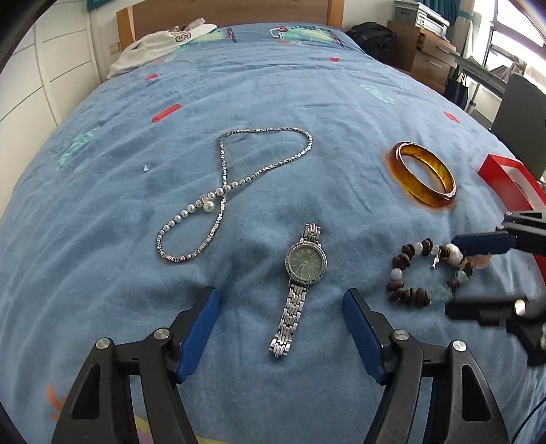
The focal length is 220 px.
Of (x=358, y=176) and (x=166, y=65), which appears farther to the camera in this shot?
(x=166, y=65)

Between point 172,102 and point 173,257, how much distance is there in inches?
10.19

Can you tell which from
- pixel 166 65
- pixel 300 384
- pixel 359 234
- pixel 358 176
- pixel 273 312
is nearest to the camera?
pixel 300 384

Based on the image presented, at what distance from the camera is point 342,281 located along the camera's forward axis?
0.367ft

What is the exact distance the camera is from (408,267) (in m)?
0.114

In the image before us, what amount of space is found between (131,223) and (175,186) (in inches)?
1.70

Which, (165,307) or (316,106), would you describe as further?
(316,106)

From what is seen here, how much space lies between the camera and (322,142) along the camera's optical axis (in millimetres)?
184

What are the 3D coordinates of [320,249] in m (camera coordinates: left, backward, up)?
(-0.026, -0.118, -0.015)

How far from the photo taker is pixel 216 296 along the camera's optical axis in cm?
10.2

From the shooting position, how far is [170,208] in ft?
0.456

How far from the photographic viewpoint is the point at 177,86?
31.4cm

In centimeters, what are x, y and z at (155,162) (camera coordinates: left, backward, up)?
(10.6, -17.2, 5.5)

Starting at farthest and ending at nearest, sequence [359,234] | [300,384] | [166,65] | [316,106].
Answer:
[166,65]
[316,106]
[359,234]
[300,384]

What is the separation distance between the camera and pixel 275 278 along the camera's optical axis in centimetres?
11.2

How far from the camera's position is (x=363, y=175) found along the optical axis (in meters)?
0.159

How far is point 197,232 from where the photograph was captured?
128mm

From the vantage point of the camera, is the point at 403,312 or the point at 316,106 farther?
the point at 316,106

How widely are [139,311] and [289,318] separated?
0.082 metres

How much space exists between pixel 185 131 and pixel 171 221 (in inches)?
4.78

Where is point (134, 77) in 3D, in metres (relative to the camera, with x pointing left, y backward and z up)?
(0.453, -0.483, 0.474)

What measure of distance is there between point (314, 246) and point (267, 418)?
3.73 inches

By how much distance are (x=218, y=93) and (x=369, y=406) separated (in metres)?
0.364
